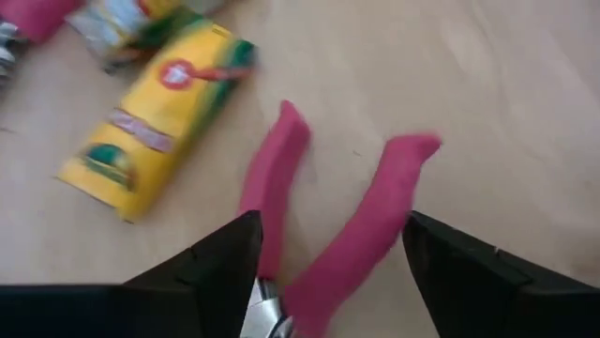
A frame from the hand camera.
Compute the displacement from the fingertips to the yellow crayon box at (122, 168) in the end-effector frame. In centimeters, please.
8cm left; 2cm up; 1cm forward
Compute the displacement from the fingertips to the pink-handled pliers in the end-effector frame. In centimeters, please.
1cm left; 2cm down; 2cm back
